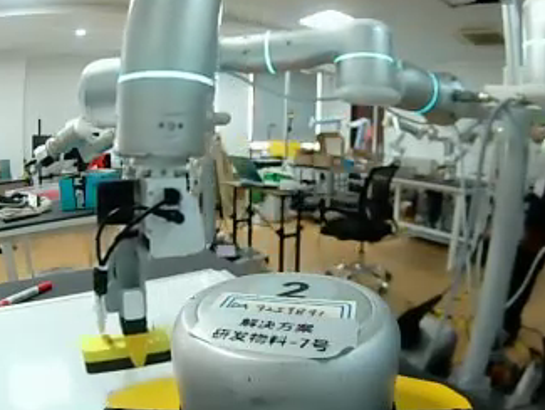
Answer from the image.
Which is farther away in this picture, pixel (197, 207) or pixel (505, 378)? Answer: pixel (505, 378)
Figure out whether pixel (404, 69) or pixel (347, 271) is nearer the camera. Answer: pixel (404, 69)
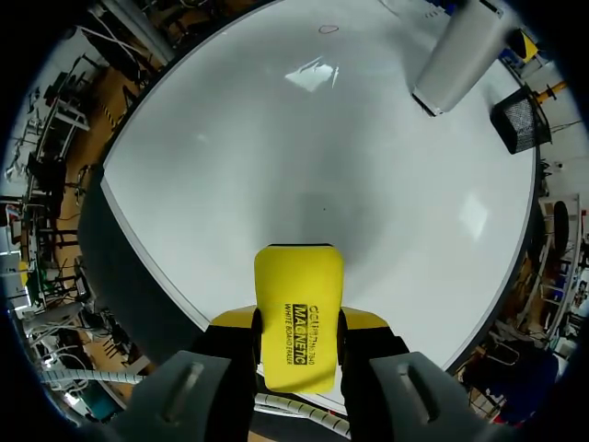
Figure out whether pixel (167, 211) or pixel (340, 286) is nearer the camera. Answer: pixel (340, 286)
